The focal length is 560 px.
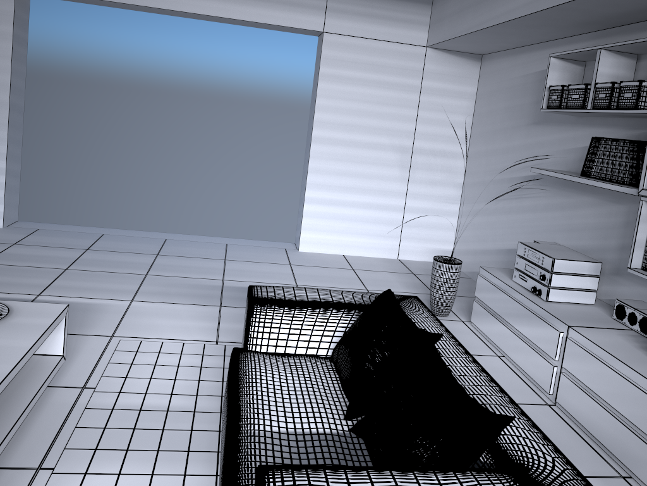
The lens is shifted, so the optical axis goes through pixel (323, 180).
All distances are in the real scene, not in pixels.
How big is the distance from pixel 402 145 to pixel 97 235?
3.17 metres

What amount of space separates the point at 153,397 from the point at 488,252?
3.49 meters

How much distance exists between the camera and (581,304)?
3.43 metres

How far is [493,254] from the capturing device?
510cm

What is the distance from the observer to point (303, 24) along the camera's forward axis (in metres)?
5.45

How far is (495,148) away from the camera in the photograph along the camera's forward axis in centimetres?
527

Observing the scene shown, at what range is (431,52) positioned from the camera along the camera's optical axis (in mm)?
5674

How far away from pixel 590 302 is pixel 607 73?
1.41 meters

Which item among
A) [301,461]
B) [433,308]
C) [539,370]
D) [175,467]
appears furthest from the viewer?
[433,308]

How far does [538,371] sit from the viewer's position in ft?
10.5

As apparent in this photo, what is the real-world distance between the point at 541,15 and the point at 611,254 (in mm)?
1596

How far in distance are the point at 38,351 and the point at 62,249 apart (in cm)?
241

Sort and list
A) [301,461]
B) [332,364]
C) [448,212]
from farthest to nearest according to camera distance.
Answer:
1. [448,212]
2. [332,364]
3. [301,461]

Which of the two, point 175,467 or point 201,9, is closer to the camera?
point 175,467

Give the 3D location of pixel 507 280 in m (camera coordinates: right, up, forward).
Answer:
(1.26, -0.68, 3.80)

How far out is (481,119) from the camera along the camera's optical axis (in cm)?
562

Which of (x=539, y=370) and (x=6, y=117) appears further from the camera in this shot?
(x=6, y=117)

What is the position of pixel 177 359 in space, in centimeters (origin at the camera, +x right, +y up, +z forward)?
(-80, -98, 305)

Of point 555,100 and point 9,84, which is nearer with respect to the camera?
point 555,100

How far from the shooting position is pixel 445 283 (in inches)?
164

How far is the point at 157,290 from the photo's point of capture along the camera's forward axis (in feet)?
13.5

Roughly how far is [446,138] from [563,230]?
198 centimetres

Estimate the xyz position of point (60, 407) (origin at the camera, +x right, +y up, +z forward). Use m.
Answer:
(-1.17, -1.00, 2.47)
